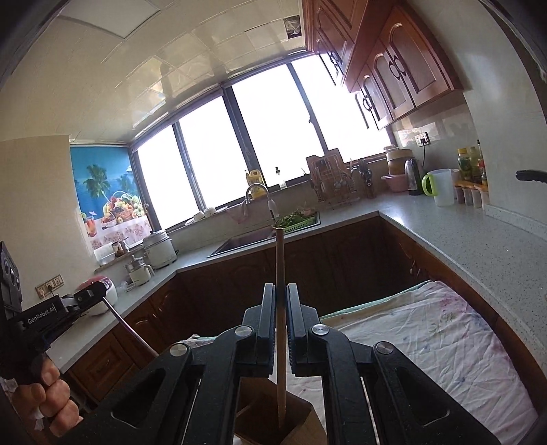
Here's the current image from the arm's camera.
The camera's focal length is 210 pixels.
The real-world distance between the point at (385, 181) and the point at (213, 68) is approximately 174 centimetres.
The camera is separated from the point at (211, 273) by 137 centimetres.
The camera sees the point at (444, 291) at a depth of 38 centimetres.
Between the point at (213, 68) and the point at (374, 219), the one closer to the camera is the point at (374, 219).
The point at (444, 291) lies at a distance from the point at (211, 273) of about 132 centimetres.
Of the point at (146, 171) and the point at (385, 181), the more remote from the camera is the point at (146, 171).
The actual distance between the point at (164, 95) and the point at (374, 219) is close to 206 centimetres.
Looking through the camera, the point at (164, 95) is about 146 centimetres away.
